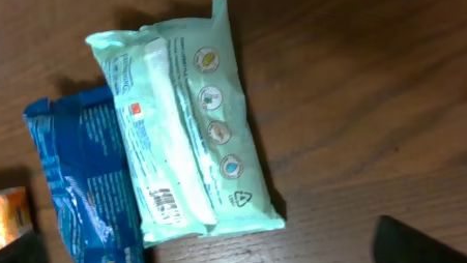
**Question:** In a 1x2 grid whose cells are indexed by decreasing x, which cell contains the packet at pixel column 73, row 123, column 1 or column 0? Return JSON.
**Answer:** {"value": "column 1"}

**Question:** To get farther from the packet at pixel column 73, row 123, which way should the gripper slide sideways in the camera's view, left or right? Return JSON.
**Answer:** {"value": "right"}

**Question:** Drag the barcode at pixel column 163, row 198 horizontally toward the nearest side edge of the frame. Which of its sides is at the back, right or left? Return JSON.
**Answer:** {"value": "right"}

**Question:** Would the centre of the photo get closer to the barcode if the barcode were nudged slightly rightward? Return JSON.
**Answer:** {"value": "yes"}

